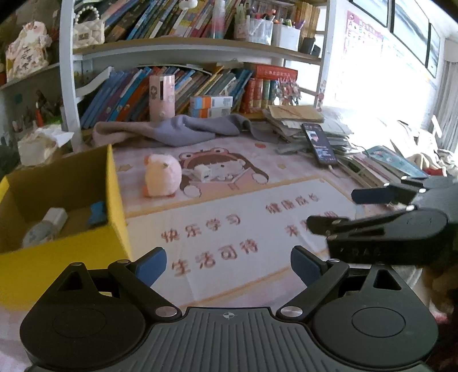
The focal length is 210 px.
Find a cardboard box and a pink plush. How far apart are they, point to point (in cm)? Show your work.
Cardboard box: at (80, 180), depth ≈ 32.1 cm
Pink plush: at (163, 177), depth ≈ 37.5 cm
Offset across the image ≈ 15.3 cm
Depth offset = 37.5 - 32.1 = 5.4 cm
Straight-line distance = √(offset across the image² + depth offset²) = √(15.3² + 5.4²) = 16.2 cm
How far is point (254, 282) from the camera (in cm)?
27.8
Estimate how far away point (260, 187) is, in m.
0.467
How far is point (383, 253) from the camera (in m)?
0.095
